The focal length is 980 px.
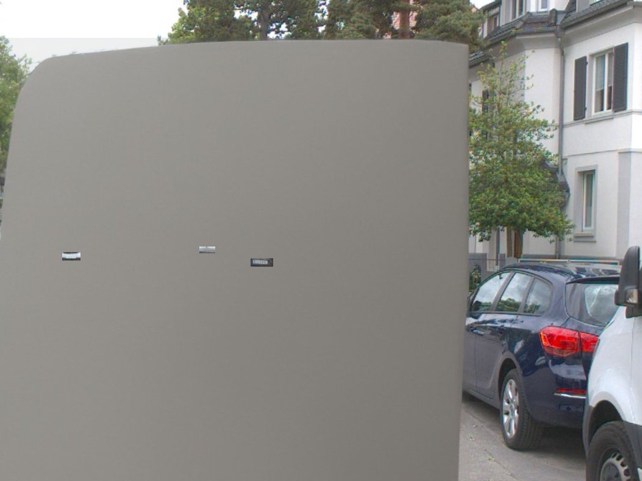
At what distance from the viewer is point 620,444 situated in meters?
5.64

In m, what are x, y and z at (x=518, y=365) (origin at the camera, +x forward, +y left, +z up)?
(8.55, -1.69, -1.02)

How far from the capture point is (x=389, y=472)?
23.1ft

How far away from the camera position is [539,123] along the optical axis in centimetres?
2803

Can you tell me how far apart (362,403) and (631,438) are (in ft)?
16.1

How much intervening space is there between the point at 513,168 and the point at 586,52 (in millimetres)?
5232

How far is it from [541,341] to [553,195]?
68.2ft

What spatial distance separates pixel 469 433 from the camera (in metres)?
8.73

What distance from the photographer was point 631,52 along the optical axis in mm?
28042

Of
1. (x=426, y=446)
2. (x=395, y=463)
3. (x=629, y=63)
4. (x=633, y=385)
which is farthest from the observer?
(x=629, y=63)

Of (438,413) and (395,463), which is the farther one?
(438,413)

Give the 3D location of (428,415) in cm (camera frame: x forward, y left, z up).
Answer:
(963, -104, -163)

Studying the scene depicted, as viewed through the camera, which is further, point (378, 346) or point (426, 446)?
point (378, 346)

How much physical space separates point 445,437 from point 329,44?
25275mm

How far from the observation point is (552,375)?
7.64 meters

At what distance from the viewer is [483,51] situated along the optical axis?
1332 inches

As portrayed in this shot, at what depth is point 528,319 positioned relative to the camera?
8288 millimetres

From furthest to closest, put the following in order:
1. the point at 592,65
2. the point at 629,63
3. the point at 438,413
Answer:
the point at 592,65 > the point at 629,63 > the point at 438,413

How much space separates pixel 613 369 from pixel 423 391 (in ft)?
18.0

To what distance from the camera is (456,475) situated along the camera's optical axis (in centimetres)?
716

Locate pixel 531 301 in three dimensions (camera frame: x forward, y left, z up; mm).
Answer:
(8612, -1817, -504)

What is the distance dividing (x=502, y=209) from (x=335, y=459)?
20.6 metres

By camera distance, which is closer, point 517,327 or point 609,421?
point 609,421
